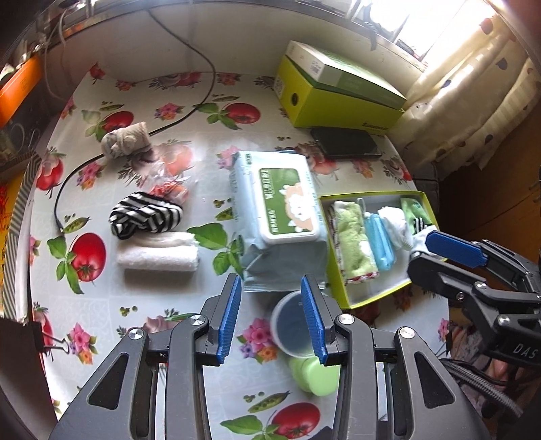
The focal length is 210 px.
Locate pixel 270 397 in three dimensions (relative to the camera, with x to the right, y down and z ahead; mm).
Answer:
(2, 209, 193)

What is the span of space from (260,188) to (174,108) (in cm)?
26.7

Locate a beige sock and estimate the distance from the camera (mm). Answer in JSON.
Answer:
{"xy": [126, 140], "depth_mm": 231}

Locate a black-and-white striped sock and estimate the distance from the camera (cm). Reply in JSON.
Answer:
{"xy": [145, 217], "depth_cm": 19.5}

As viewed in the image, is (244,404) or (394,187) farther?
(394,187)

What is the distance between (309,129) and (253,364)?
403 mm

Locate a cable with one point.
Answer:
(184,118)

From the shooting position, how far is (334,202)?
283 millimetres

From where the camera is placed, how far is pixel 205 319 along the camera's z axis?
0.078 m

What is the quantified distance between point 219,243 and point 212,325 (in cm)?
18.0

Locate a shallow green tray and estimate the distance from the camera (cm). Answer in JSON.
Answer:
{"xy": [341, 294], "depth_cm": 23.5}

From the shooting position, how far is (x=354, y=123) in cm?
38.1

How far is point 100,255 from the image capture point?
20.3cm

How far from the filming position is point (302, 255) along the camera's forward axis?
217 mm

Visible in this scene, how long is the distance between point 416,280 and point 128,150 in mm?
364

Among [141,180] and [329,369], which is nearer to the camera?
[329,369]

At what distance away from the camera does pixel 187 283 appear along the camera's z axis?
223mm

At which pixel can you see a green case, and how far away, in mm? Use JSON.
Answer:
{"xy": [317, 376], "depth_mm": 162}

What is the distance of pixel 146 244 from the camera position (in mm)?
207

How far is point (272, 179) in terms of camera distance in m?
0.224

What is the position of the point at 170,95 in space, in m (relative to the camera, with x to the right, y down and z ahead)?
(-0.203, -0.270, 0.328)

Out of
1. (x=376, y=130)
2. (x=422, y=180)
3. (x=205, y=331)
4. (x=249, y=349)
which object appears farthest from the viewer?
(x=422, y=180)

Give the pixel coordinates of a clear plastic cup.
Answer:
(292,328)
